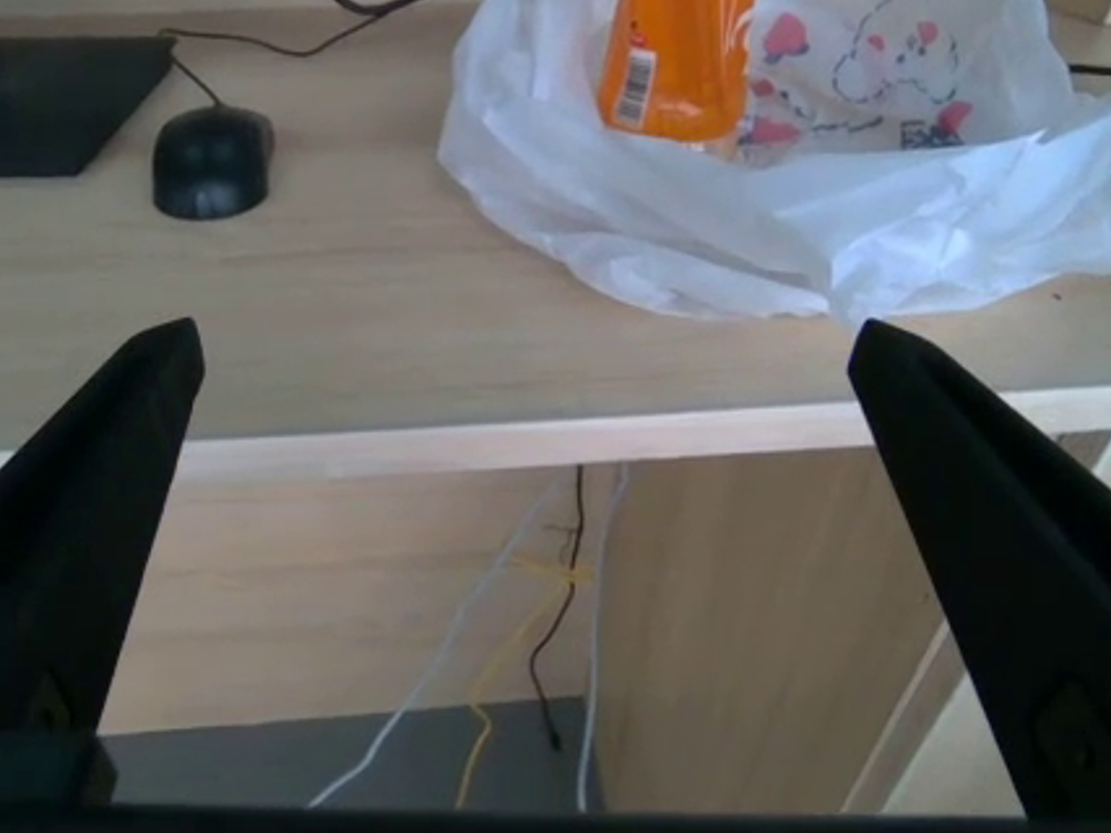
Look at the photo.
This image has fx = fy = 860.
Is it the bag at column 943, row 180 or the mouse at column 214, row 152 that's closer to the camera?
the bag
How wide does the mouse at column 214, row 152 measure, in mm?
50 millimetres
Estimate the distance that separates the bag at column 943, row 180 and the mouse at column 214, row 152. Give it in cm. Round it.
29 centimetres
